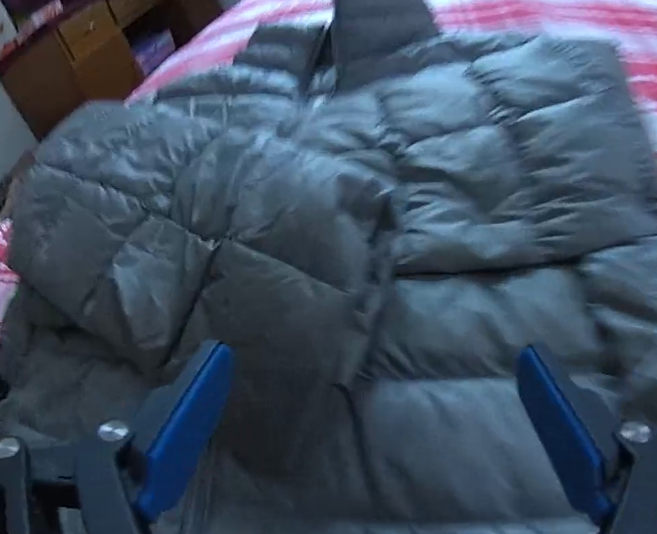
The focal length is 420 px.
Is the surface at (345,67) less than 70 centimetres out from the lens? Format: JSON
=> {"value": true}
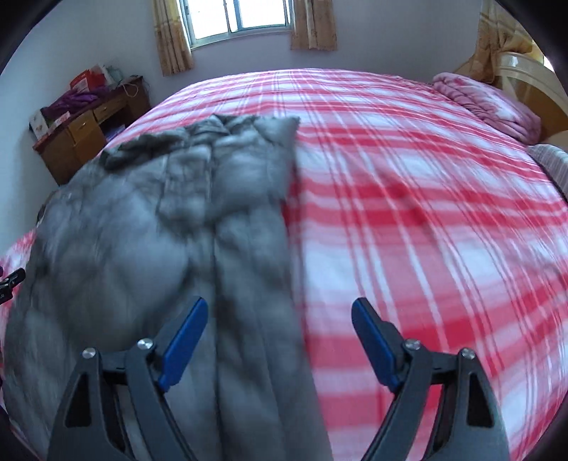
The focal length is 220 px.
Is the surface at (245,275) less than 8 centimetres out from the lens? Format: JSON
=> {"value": false}
